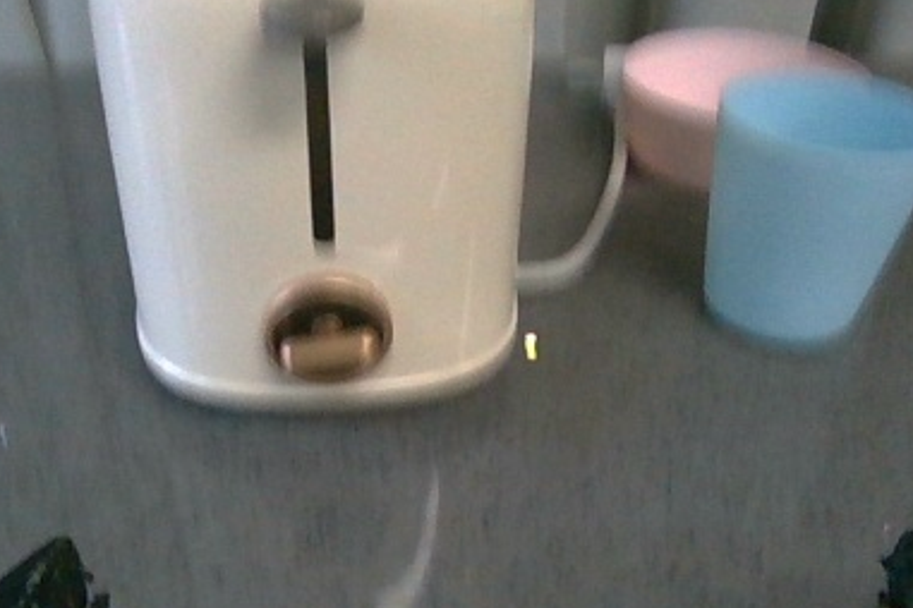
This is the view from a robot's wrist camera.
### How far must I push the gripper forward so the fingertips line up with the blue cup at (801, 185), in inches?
8.6 inches in the pointing direction.

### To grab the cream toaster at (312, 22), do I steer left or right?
Pretty sure it's left.

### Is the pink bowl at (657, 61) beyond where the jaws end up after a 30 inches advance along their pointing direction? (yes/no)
no

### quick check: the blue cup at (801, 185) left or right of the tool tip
Easy: right.

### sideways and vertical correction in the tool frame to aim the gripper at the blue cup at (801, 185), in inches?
To center the blue cup at (801, 185) on the tool axis, the gripper moves 5.1 inches to the right and 1.6 inches down.

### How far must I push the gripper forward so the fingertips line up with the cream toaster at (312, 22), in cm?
Approximately 14.1 centimetres.

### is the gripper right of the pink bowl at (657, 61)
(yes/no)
no

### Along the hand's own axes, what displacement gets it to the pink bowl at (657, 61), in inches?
Move the gripper 5.3 inches to the right, 1.9 inches down and 16.6 inches forward.

